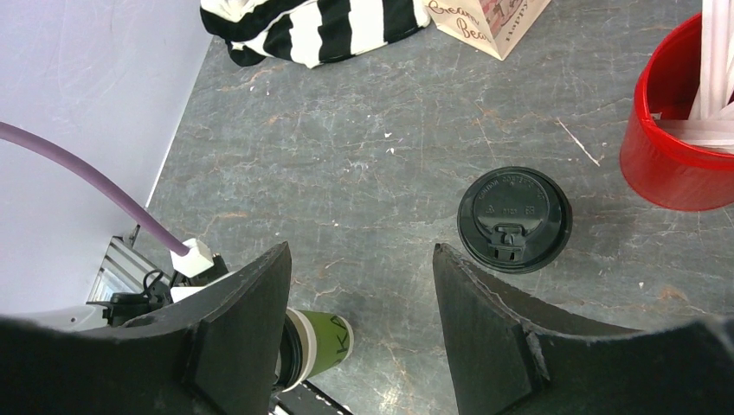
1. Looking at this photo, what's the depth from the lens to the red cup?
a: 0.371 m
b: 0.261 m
b
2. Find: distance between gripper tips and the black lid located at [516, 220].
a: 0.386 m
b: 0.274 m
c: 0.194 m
c
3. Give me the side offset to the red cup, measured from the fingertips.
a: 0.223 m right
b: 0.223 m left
a
